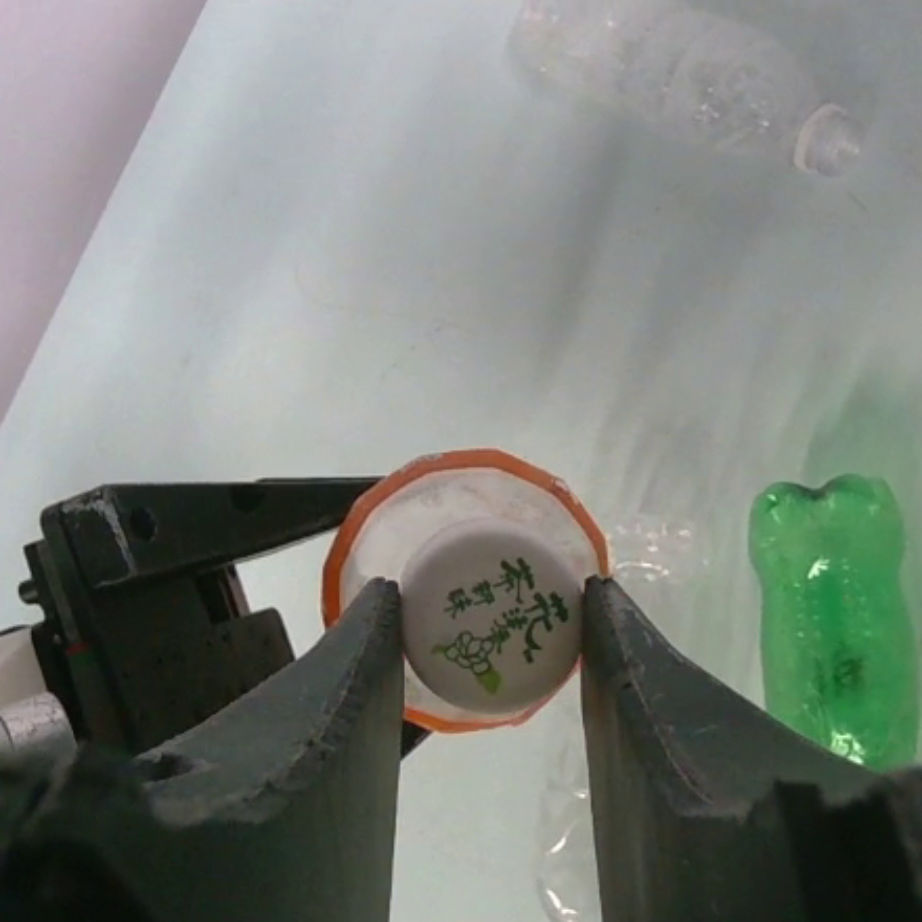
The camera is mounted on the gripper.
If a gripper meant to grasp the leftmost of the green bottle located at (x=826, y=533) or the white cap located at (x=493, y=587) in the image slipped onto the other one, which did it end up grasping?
the green bottle
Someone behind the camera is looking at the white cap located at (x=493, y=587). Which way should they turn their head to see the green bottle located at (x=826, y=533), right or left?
right
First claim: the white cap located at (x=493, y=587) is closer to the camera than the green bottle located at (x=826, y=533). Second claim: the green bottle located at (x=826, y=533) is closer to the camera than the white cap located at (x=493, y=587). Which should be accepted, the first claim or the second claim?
the first claim
